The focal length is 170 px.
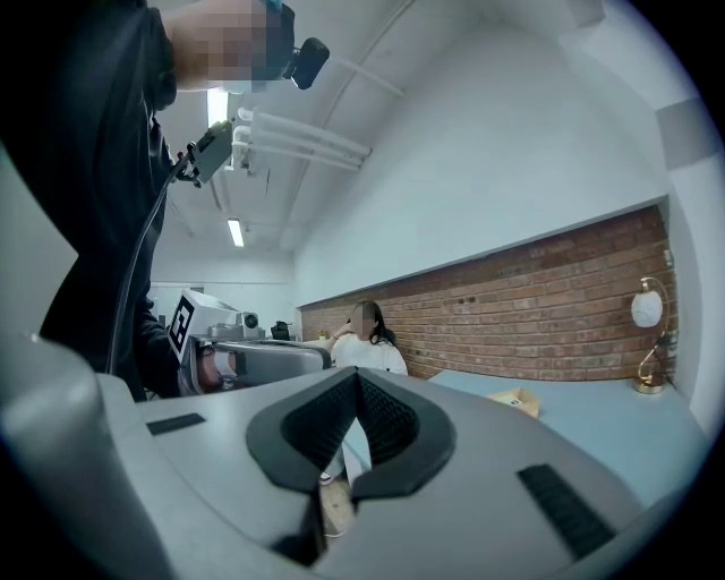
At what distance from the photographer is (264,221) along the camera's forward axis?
3255 mm

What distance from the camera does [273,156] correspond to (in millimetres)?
1815

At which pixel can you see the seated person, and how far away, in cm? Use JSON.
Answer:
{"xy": [368, 346], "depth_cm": 117.1}

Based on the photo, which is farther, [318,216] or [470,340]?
[318,216]

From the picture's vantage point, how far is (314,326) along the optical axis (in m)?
3.65

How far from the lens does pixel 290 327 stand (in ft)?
15.25

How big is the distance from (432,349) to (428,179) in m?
1.19

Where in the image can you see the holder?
(517, 400)

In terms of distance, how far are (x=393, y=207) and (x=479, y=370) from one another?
51.65 inches

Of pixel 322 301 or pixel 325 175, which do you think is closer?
pixel 325 175

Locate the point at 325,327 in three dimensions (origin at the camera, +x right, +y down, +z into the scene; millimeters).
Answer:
(-613, 784, 3042)

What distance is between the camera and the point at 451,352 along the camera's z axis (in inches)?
39.83

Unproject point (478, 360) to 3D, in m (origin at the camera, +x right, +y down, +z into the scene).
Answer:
(0.711, 0.451, 0.847)

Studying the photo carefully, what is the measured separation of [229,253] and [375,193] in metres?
4.51

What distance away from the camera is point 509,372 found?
68.5 centimetres

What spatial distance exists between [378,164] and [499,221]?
1.26m

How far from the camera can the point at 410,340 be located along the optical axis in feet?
4.37

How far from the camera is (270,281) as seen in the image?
177.77 inches
